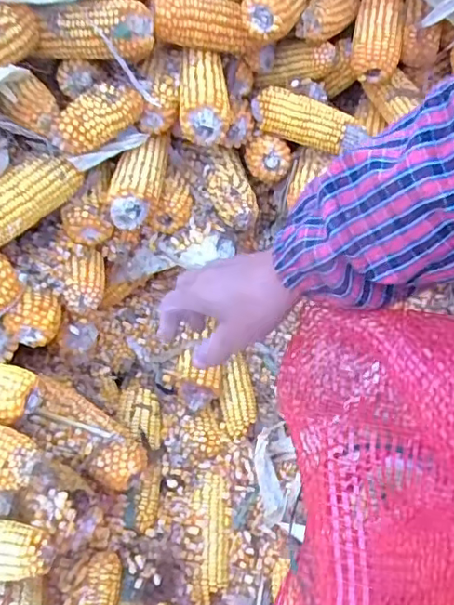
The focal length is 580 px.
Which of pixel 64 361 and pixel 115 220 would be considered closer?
pixel 115 220

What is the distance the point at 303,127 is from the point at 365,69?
0.280 ft

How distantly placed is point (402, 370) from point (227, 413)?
344 millimetres

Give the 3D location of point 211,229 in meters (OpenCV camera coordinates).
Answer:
(-0.012, -0.078, 0.616)

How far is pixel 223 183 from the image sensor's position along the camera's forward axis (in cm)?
61.8

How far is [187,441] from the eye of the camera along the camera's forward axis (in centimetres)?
63.9

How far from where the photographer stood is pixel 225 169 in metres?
0.636

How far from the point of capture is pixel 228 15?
561mm

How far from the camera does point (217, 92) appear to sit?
560 millimetres

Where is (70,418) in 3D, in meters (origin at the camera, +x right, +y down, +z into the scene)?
(-0.138, 0.105, 0.548)

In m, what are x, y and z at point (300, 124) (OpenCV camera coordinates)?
(0.081, -0.189, 0.602)

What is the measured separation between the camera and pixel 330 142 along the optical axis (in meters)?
0.599

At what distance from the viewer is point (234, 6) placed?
0.562 m

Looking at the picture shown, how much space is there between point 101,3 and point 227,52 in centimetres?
13.6

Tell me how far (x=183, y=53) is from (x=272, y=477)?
45.3 centimetres

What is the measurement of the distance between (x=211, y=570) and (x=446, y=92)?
497 millimetres

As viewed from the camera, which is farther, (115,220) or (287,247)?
(115,220)

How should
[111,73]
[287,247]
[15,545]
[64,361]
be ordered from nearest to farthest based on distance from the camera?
1. [287,247]
2. [15,545]
3. [111,73]
4. [64,361]

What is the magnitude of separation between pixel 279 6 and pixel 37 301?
0.347 metres

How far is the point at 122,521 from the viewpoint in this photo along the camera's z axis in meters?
0.574

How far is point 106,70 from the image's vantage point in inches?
21.96

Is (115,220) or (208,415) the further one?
(208,415)

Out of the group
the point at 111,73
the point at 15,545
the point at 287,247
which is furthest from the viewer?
the point at 111,73
